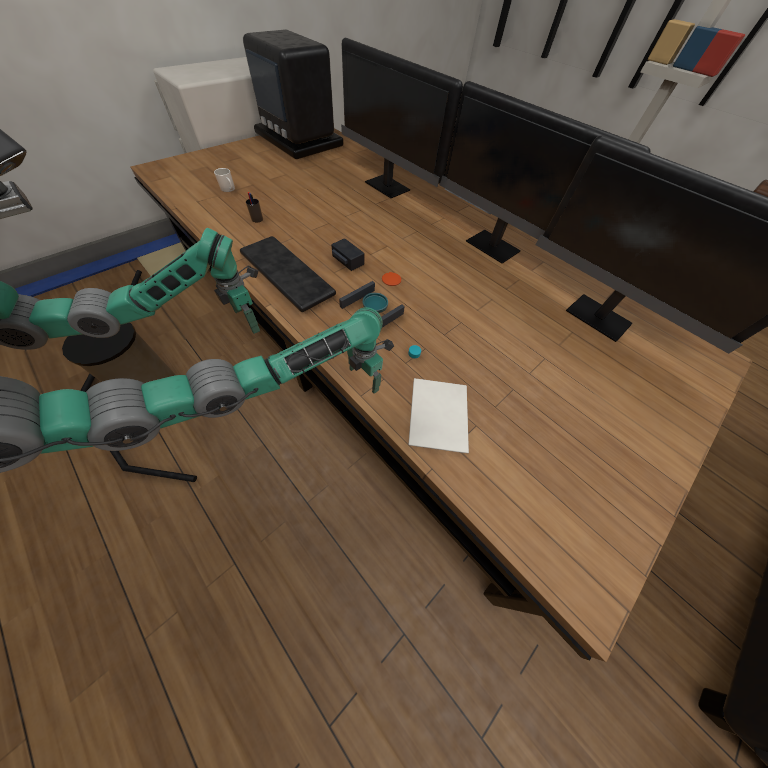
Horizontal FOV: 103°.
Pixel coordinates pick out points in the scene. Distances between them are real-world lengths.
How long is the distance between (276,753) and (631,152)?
2.57m

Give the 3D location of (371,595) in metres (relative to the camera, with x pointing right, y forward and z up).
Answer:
(-0.059, 1.441, -1.006)

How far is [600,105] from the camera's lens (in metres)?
3.16

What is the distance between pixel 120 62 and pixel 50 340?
1.91 m

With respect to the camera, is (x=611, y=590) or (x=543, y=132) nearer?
(x=611, y=590)

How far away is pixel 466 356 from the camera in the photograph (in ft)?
4.21

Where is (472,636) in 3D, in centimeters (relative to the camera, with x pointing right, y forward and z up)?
(40.4, 138.3, -115.3)

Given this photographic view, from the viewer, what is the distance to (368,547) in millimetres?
1548

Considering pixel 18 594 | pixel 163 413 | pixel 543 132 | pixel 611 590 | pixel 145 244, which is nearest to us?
pixel 163 413

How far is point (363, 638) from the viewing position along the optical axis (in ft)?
4.45

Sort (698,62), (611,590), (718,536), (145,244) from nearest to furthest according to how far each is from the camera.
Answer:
(611,590), (718,536), (698,62), (145,244)

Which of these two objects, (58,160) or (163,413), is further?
(58,160)

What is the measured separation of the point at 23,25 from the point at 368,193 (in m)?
2.08

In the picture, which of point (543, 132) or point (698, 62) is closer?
point (543, 132)

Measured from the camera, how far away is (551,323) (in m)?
1.42

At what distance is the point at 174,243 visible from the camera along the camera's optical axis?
2.73 metres

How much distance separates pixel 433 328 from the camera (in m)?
1.36

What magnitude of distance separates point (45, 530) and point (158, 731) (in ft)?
3.50

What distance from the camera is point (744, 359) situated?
1373 mm

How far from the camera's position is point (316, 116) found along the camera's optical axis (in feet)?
6.79

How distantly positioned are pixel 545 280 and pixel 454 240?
1.781 ft

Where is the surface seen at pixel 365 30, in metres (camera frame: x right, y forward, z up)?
(-0.172, 2.821, 3.293)

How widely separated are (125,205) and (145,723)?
129.48 inches
